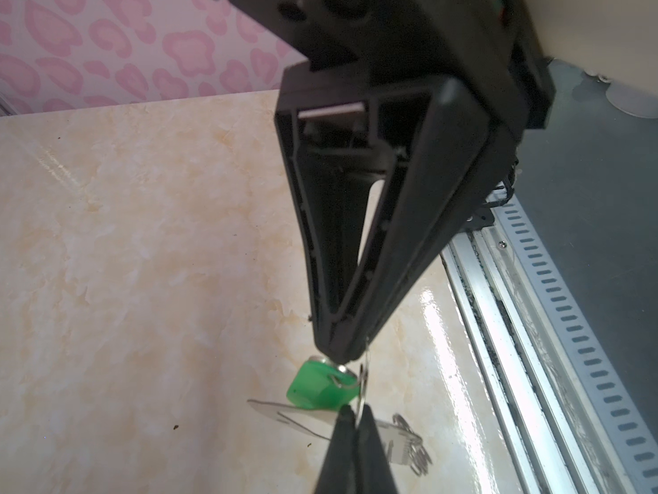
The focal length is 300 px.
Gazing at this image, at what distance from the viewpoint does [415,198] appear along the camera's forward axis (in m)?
0.072

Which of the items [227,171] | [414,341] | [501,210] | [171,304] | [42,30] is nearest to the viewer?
[414,341]

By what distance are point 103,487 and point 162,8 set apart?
637 millimetres

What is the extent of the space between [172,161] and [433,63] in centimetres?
51.9

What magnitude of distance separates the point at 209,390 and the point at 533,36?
34.3 cm

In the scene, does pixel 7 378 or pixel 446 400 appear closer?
pixel 446 400

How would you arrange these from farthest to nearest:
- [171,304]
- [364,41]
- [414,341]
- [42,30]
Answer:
[42,30] → [171,304] → [414,341] → [364,41]

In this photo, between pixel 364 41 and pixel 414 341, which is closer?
pixel 364 41

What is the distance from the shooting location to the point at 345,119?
0.276ft

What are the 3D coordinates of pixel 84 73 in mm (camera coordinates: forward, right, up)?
(599, -453, 302)

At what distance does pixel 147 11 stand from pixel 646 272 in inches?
32.32

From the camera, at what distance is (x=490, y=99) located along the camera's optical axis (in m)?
0.070

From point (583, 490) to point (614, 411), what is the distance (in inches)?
2.97

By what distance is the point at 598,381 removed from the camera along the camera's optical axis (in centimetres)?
27.4

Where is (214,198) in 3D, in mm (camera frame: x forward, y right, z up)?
(447, -163, 65)

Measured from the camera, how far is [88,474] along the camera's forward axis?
0.279 meters

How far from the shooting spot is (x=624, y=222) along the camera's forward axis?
36.6 cm

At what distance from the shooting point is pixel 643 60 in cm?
5.9

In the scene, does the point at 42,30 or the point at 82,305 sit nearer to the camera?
the point at 82,305

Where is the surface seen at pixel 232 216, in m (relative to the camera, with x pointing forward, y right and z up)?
(0.425, -0.132, 0.039)

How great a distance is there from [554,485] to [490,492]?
56 millimetres

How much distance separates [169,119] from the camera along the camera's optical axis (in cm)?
55.4

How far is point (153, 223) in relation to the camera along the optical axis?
42.9 cm
